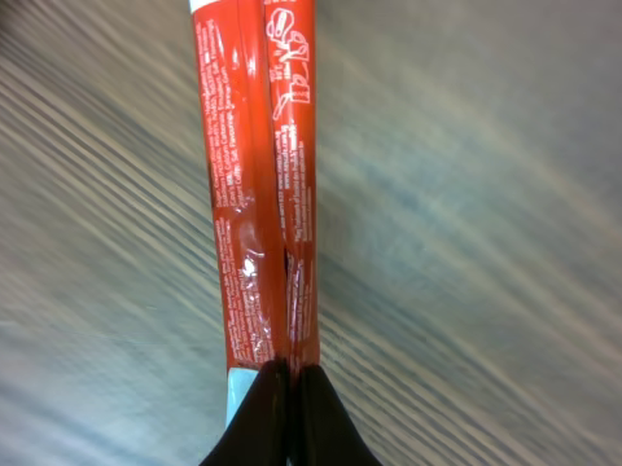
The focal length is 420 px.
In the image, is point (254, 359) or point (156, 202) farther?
point (156, 202)

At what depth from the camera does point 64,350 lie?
0.490 ft

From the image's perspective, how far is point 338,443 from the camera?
0.06 meters

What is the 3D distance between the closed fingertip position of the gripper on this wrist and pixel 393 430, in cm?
7.0

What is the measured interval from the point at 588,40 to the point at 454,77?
0.157ft

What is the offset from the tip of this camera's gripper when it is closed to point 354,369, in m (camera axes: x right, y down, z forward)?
(0.018, 0.013, 0.053)

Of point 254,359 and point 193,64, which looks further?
point 193,64

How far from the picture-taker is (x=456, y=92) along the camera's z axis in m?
0.15

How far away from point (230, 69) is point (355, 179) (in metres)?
0.07

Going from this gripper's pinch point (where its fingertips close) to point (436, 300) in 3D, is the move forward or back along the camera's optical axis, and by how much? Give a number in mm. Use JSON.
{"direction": "forward", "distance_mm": 52}

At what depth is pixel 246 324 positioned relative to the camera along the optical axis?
100mm

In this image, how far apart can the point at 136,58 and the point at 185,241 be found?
6.9cm

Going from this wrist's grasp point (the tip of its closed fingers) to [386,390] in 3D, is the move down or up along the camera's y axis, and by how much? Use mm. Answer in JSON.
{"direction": "down", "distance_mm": 21}

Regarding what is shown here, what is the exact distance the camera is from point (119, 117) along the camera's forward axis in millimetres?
150

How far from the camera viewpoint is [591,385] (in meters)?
0.15

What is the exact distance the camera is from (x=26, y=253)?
0.492ft

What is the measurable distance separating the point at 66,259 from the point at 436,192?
0.14m

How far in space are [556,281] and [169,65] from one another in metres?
0.16

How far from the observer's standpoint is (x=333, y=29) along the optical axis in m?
0.15

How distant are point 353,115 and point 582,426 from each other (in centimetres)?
13.3

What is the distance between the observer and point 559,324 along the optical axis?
14.7 centimetres

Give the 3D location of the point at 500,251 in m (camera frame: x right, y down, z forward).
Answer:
(0.066, 0.006, 0.147)

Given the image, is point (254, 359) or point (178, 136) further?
point (178, 136)

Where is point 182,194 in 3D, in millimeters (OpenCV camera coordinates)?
(-46, -14, 149)

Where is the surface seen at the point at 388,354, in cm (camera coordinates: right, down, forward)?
(2.7, 4.2, 14.7)
